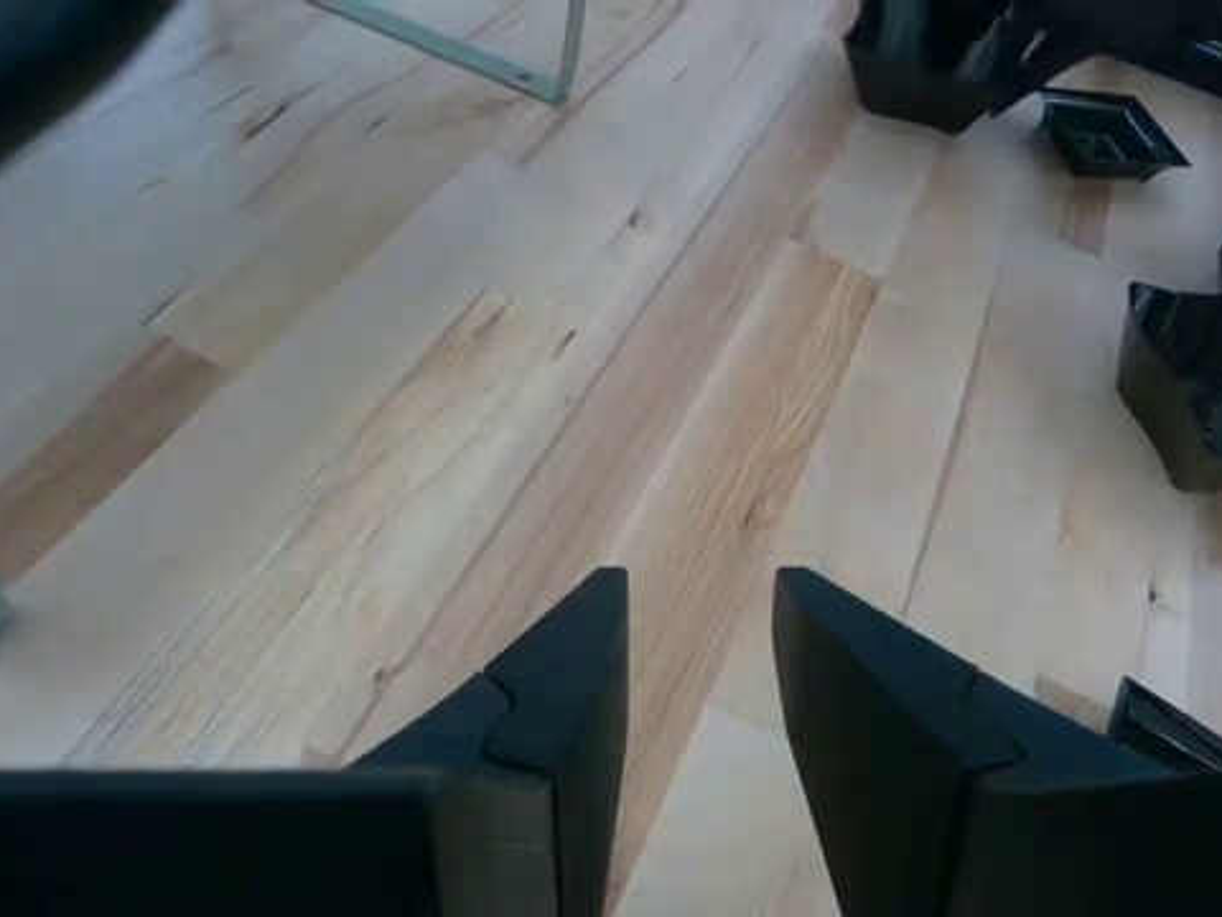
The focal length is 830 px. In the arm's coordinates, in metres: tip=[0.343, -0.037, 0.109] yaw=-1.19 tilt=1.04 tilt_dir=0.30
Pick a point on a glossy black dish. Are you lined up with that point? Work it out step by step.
Glossy black dish: at (1111, 141)
Spot straight below the gripper: (606, 847)
Error right in the picture ≈ 0.251 m
Error up in the picture ≈ 0.343 m
Picture right, in the arm's axes = (cos(yaw), sin(yaw)) = (cos(-1.19), sin(-1.19)) = (0.372, -0.928)
Picture up, in the arm's axes = (-sin(yaw), cos(yaw)) = (0.928, 0.372)
Move = error right × picture right + error up × picture up = 0.251 × (0.372, -0.928) + 0.343 × (0.928, 0.372) = (0.412, -0.105) m
Target = tip + move = (0.343, -0.037) + (0.412, -0.105) = (0.755, -0.142) m
Length of the move = √(0.412² + (-0.105)²) = 0.425 m
Lined up (within 0.02 m)? 0.425 ≥ 0.02, so no
